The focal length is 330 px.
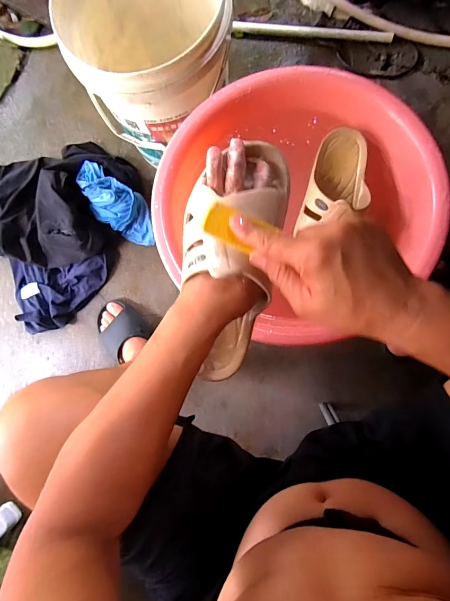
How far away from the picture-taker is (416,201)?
54.0cm

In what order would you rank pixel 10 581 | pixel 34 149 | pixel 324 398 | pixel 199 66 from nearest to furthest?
pixel 10 581
pixel 199 66
pixel 324 398
pixel 34 149

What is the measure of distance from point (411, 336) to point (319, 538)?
0.723 ft

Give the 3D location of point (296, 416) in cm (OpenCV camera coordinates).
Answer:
(17.5, 28.3, 80.5)

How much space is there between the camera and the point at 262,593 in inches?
11.32

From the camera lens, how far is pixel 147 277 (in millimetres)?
896

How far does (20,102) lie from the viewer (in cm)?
95.8

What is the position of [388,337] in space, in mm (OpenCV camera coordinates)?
(130, 30, 262)

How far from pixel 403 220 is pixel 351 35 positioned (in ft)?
2.018

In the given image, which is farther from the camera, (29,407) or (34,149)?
(34,149)

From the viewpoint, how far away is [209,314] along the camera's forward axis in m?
0.331

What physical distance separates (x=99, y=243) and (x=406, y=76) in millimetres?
899

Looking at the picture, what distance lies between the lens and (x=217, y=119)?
1.866 feet

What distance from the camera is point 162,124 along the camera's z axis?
0.675 m

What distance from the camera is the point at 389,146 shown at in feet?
1.836

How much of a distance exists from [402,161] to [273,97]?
0.802 ft

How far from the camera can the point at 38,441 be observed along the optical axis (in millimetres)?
325

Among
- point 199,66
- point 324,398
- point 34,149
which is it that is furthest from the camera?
point 34,149

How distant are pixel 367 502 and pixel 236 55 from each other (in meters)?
1.063

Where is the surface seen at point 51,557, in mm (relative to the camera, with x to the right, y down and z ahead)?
(-123, 183, 234)

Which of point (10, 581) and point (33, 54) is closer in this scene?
point (10, 581)

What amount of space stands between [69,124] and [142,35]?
0.335 m
